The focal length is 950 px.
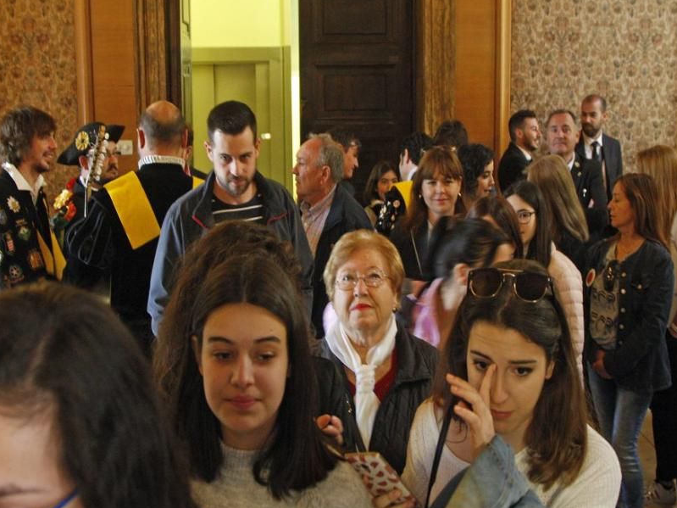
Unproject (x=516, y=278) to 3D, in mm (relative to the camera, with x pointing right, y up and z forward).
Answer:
(411, -57, 2193)

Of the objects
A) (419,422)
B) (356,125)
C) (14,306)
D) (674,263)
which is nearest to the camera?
(14,306)

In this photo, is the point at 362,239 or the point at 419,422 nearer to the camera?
the point at 419,422

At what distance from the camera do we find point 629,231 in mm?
4319

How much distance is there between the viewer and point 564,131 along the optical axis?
7.35 m

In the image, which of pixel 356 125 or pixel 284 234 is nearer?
pixel 284 234

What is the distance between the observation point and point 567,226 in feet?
15.6

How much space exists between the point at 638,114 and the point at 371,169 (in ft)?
8.13

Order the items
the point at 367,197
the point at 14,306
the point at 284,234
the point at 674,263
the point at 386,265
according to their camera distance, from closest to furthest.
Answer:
1. the point at 14,306
2. the point at 386,265
3. the point at 284,234
4. the point at 674,263
5. the point at 367,197

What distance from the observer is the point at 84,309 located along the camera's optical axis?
3.43ft

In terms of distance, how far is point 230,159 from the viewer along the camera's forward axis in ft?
12.9

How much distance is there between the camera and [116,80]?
312 inches

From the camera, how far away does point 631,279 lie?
417 cm

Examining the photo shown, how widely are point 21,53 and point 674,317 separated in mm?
5732

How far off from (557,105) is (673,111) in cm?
110

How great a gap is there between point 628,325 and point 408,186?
151 centimetres

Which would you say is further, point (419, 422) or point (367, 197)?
point (367, 197)

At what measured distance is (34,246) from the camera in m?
4.22

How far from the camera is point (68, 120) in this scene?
797 cm

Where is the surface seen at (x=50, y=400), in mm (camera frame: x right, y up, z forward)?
(-295, -150, 967)

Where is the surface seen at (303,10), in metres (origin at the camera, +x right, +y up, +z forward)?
(-0.30, 2.11, 8.21)

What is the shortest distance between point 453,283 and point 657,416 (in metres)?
1.89

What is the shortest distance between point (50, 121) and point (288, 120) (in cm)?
780
